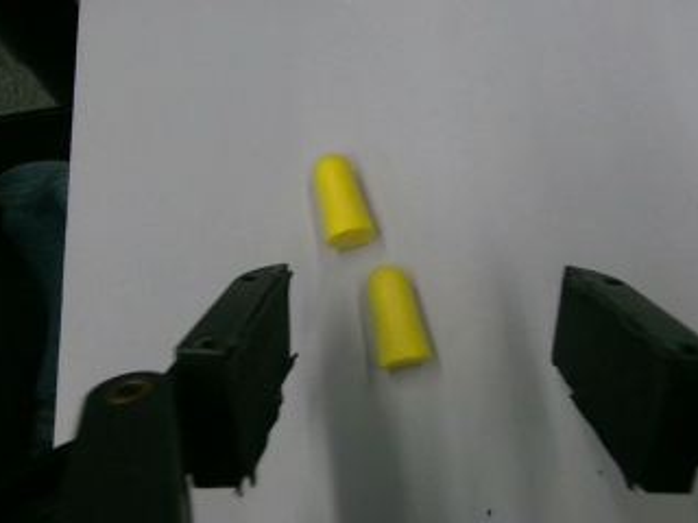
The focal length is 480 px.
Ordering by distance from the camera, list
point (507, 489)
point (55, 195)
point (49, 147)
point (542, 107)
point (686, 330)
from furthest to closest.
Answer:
point (49, 147) → point (55, 195) → point (542, 107) → point (507, 489) → point (686, 330)

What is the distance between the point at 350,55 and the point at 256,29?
31 millimetres

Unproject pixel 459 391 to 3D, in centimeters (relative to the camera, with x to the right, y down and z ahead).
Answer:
(2.7, 3.2, 11.6)

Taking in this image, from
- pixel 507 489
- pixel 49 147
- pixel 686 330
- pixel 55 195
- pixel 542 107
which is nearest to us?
pixel 686 330

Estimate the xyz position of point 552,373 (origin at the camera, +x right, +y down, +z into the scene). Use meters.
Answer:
(0.050, 0.028, 0.114)

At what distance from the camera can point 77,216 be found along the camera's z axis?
139 millimetres

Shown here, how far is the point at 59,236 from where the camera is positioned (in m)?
0.25

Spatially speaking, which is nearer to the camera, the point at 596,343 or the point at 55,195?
the point at 596,343

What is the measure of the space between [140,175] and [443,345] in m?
0.10

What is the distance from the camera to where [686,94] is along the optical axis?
12.8 cm

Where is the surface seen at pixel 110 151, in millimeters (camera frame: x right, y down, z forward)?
(-70, -32, 143)

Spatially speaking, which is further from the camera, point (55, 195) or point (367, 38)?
point (55, 195)

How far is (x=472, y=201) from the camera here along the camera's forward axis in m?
0.13

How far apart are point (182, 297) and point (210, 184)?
3.3 centimetres

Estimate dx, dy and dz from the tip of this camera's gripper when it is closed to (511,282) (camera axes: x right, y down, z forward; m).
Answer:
(0.027, -0.001, 0.009)

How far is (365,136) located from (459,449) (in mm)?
87

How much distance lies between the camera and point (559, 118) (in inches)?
5.11

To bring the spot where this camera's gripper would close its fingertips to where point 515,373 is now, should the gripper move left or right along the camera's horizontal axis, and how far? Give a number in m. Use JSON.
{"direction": "right", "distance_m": 0.026}

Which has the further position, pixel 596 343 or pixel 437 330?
pixel 437 330

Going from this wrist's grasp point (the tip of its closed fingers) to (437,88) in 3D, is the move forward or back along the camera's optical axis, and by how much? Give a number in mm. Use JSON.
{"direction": "forward", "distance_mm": 24}

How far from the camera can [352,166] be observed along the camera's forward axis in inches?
5.24

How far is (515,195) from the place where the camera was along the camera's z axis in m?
0.13

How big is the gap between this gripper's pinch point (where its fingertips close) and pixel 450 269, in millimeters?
17

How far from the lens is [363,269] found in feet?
0.41

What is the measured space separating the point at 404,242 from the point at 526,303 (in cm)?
3.5

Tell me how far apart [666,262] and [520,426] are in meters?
0.06

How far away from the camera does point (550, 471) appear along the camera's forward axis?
10.9 centimetres
